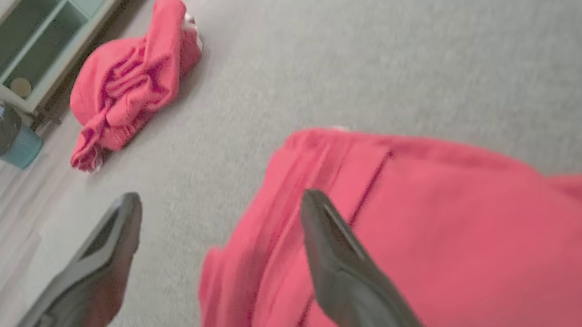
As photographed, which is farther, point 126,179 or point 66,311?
point 126,179

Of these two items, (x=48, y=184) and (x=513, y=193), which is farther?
(x=48, y=184)

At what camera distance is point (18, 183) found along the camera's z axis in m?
1.703

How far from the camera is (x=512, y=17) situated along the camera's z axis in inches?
7.82

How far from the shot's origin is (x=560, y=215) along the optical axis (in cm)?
10.5

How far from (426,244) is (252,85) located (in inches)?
8.24

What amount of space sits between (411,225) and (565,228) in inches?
1.33

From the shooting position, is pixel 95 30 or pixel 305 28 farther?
pixel 95 30

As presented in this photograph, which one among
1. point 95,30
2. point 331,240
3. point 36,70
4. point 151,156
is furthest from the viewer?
point 95,30

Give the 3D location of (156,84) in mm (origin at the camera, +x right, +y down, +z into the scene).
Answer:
(-122, -73, 346)

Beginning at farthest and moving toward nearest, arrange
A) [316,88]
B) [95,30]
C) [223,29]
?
1. [95,30]
2. [223,29]
3. [316,88]

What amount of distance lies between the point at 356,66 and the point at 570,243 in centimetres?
16.2

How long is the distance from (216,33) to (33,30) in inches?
73.08

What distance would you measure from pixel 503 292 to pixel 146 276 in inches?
8.62

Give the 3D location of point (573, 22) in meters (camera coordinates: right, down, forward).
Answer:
(0.113, -0.057, 0.180)

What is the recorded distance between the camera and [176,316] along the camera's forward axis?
219 mm

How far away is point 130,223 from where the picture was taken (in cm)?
9.2

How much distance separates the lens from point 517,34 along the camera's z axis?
19.2 centimetres

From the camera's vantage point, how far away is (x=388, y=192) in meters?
0.129

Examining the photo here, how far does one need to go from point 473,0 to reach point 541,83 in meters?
0.070

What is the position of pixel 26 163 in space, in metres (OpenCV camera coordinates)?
(-1.256, -0.005, 1.692)

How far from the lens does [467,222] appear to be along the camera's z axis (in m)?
0.113

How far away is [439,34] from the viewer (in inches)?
8.57
